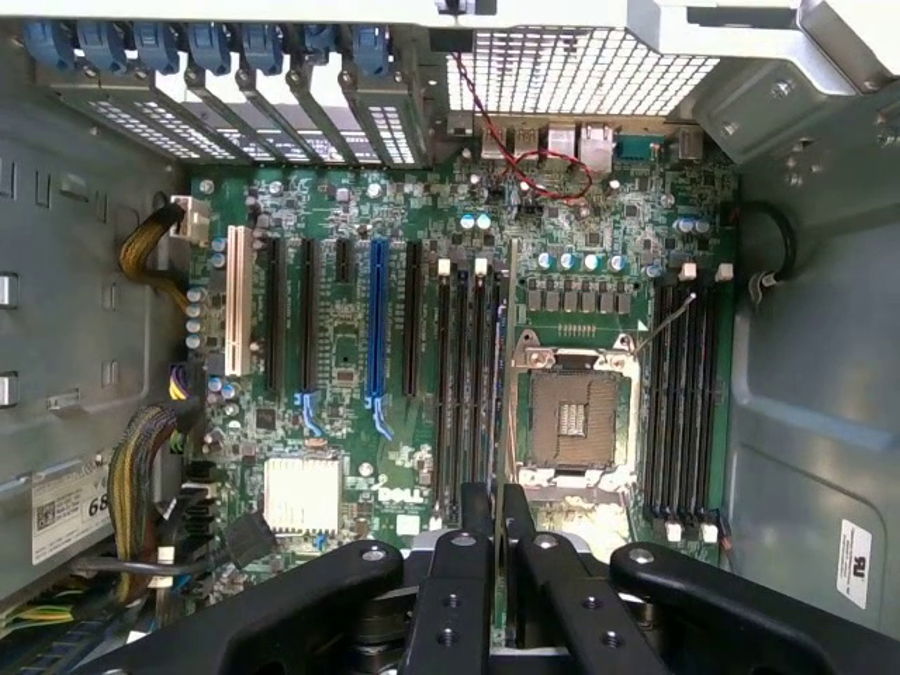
> Moving the square processor socket seen at 573,404 toward the green motherboard seen at 391,288: is that a move to the left or to the right in this view?
left
> To put the green motherboard seen at 391,288 at the square processor socket seen at 573,404, which way in the frame must it move? Answer with up or down.
down
> Is the square processor socket seen at 573,404 too wide to fit in the gripper, which opens to 3.1 cm?
yes
